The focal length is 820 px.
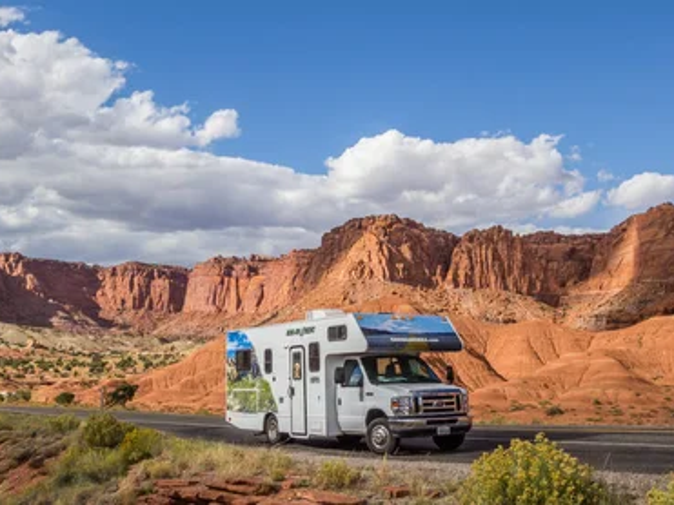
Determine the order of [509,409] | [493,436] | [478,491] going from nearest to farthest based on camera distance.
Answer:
[478,491]
[493,436]
[509,409]

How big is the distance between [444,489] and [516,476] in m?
2.83

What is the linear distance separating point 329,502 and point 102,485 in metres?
5.67

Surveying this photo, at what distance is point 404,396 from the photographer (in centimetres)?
1744

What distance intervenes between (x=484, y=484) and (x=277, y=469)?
17.0 feet

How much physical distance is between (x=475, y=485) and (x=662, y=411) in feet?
116

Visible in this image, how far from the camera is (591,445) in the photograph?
18.6 meters

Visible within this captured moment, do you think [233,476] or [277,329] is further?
[277,329]

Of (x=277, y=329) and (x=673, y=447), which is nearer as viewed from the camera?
(x=673, y=447)

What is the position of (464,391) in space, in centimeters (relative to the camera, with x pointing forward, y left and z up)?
(1829, -283, -309)

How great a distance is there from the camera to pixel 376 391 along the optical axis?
18.0m

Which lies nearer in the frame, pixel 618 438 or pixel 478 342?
pixel 618 438

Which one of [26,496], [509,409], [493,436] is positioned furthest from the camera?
[509,409]

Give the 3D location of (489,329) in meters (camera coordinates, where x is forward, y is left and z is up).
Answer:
(67.75, -12.56, -6.36)

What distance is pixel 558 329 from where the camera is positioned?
65.3m

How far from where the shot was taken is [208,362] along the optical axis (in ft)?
226

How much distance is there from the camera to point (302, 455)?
57.0 ft

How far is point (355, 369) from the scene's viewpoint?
1882cm

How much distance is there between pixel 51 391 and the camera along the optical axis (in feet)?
213

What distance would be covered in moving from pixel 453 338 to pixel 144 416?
23424 millimetres

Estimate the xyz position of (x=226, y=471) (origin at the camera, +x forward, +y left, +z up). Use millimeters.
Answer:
(13505, 1825, -3606)

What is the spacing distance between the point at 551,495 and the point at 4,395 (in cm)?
5912

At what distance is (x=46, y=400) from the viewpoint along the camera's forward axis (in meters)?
60.0
